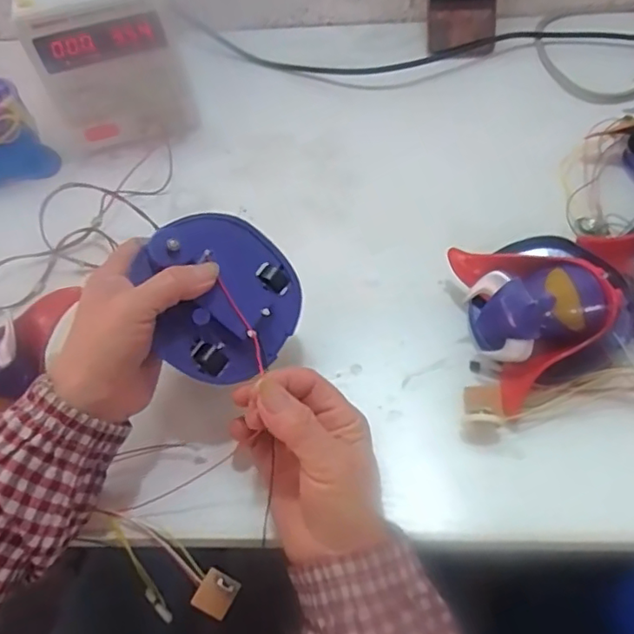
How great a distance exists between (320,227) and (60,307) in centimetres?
21.9

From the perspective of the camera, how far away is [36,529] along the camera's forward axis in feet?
1.096

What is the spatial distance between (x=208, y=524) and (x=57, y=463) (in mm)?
106

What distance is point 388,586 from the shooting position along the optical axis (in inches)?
13.18

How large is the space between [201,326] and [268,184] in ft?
0.740

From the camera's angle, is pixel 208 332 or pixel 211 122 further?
pixel 211 122

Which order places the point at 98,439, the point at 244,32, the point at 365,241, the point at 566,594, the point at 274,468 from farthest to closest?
the point at 244,32, the point at 566,594, the point at 365,241, the point at 274,468, the point at 98,439

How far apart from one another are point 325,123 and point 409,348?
0.263 meters

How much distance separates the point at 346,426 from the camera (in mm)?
361

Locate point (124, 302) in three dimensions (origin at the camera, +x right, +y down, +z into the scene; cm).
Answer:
(-11.0, -1.0, 34.6)

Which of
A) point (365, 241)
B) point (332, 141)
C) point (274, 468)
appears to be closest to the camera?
point (274, 468)

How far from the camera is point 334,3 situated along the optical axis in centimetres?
69.8

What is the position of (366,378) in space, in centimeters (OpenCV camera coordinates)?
(3.6, 4.3, 44.2)

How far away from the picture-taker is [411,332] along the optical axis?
46.1cm

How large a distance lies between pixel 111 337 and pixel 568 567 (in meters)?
0.547

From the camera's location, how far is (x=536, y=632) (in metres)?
0.662

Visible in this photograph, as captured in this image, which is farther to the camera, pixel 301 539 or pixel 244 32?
pixel 244 32

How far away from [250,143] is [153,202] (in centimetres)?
11.3

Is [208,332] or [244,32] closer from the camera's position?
[208,332]

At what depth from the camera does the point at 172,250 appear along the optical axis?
37.4 centimetres

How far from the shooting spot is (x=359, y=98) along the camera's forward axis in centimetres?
60.1

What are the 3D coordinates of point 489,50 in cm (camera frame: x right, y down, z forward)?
(19.2, -29.6, 62.4)

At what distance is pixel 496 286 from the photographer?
16.16 inches
